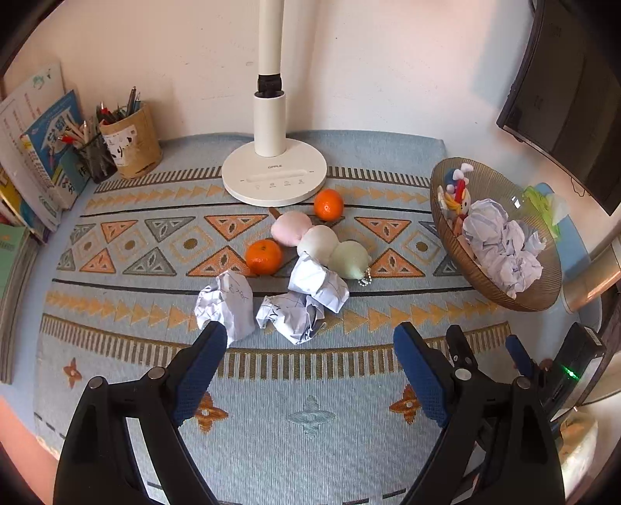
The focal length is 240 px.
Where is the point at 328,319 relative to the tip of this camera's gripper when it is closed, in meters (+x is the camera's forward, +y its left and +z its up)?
(0.109, -0.022, -0.027)

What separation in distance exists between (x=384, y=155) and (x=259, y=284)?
0.325 metres

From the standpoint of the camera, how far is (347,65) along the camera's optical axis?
10.98 inches

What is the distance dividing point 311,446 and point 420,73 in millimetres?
525

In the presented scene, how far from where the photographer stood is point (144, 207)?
0.984ft

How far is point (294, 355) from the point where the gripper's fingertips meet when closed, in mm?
106

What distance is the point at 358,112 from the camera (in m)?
0.355

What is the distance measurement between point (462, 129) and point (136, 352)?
0.639 meters

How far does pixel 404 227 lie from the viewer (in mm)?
313

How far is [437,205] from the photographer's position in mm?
240

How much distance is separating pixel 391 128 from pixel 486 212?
0.753 feet

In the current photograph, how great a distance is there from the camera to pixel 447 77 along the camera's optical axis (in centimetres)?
26.8

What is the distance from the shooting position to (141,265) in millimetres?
251

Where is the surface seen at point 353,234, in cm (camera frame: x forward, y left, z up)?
(29.8, -5.8, 3.1)

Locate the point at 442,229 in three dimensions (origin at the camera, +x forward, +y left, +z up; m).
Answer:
(0.242, -0.154, 0.034)

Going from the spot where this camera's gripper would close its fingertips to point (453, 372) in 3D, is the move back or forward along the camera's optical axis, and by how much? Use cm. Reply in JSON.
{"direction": "back", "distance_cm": 6.1}

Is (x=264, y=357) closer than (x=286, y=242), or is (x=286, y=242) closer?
(x=264, y=357)

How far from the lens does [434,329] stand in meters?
0.238

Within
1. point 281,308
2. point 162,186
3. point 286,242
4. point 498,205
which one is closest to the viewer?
point 281,308

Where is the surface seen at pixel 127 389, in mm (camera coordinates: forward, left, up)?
(58, 65, -47)

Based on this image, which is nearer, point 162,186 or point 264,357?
point 264,357

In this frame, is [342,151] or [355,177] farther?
[342,151]

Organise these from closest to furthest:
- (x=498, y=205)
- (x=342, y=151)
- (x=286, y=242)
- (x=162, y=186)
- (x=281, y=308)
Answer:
(x=281, y=308) < (x=286, y=242) < (x=498, y=205) < (x=162, y=186) < (x=342, y=151)

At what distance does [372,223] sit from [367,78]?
246mm

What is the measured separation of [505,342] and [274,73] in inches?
18.66

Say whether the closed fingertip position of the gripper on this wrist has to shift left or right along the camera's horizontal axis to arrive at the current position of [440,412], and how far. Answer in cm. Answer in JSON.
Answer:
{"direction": "right", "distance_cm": 4.5}

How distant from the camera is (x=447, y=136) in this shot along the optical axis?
377 millimetres
